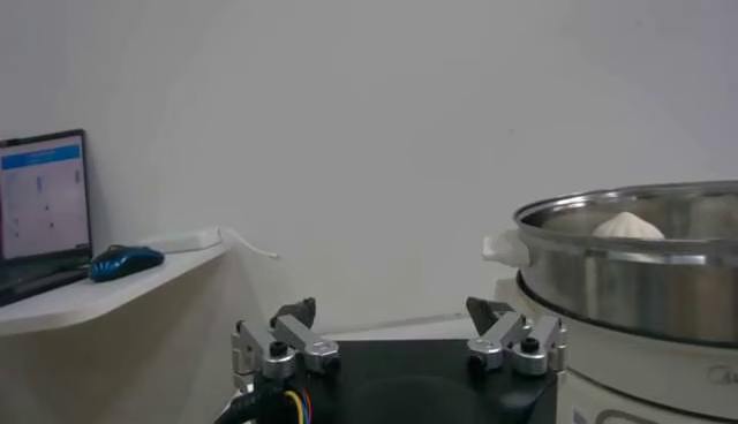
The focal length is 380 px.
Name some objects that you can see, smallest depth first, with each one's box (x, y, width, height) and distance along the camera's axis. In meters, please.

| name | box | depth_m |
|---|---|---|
| metal steamer pot | [514, 181, 224, 167] | 0.249 |
| white electric cooker | [482, 181, 256, 243] | 0.265 |
| white steamed bun | [593, 212, 72, 28] | 0.426 |
| blue computer mouse | [89, 245, 76, 37] | 0.507 |
| white power strip | [138, 227, 85, 26] | 0.654 |
| black laptop | [0, 130, 92, 175] | 0.719 |

